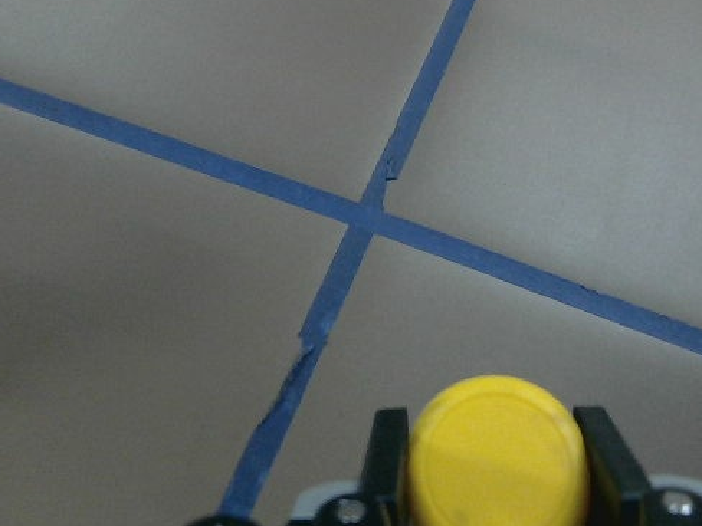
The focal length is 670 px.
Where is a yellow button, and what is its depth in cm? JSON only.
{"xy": [499, 485], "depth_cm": 12.6}
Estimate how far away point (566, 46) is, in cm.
31.1
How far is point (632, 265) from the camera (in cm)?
26.3
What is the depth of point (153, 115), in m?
0.266
